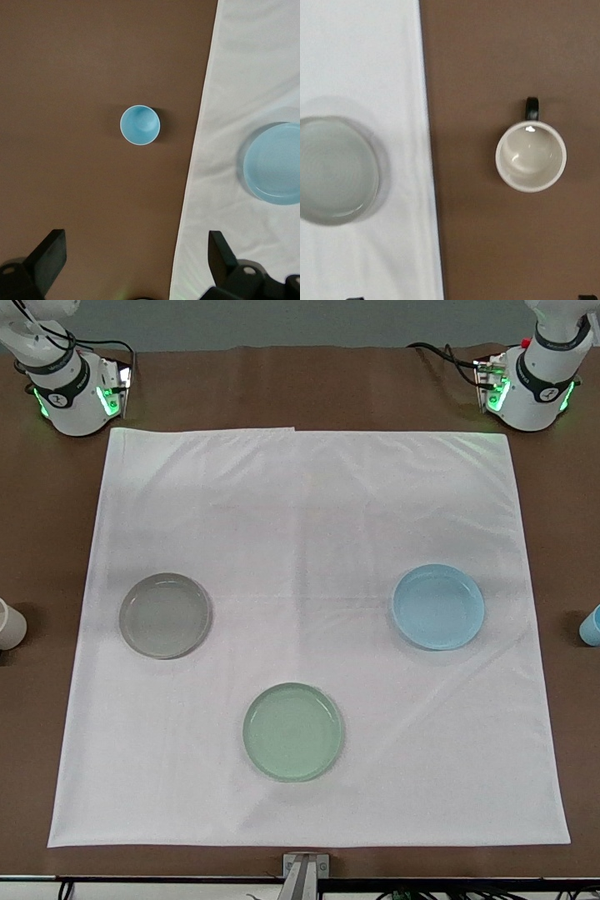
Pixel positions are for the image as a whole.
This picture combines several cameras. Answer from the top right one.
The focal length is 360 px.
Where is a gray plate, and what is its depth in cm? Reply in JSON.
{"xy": [323, 169], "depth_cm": 59.4}
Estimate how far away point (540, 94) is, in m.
0.55
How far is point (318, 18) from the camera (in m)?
0.55
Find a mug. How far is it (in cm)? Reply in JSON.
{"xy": [531, 157], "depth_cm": 56.7}
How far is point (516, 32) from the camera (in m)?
0.53
